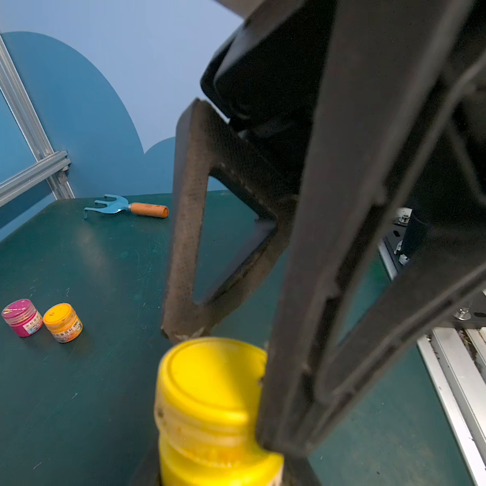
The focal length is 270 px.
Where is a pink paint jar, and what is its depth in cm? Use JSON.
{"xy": [21, 314], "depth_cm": 32.7}
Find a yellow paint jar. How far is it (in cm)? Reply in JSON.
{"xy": [210, 371], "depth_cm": 7.3}
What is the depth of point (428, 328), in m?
0.069
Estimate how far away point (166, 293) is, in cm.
9.4
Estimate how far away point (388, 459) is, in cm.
20.4
